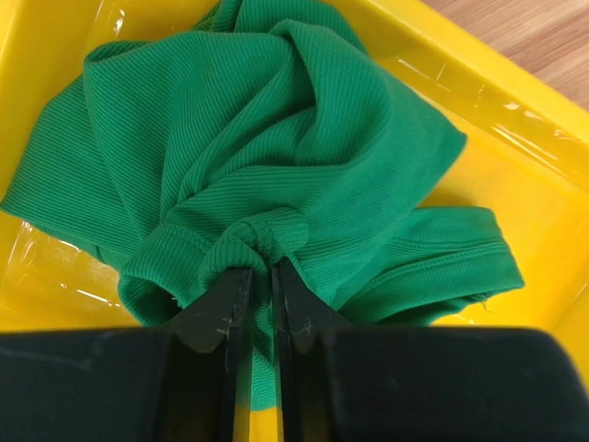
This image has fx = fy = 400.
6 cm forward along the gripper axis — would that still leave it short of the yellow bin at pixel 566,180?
yes
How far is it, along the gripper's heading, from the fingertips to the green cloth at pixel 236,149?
about 2.7 cm
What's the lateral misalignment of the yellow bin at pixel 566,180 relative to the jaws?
18.4 cm to the right
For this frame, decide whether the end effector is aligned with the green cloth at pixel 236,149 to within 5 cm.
yes
